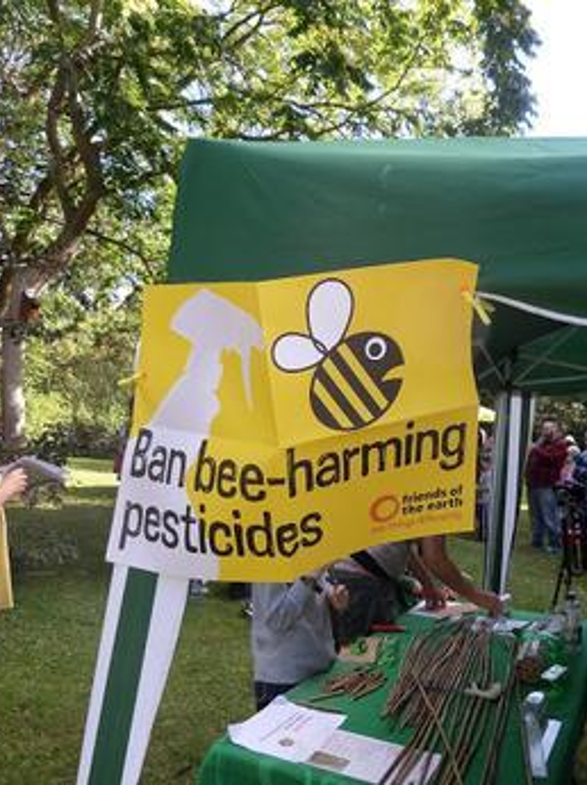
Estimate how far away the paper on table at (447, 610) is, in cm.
368.9
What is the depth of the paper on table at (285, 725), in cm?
219.1
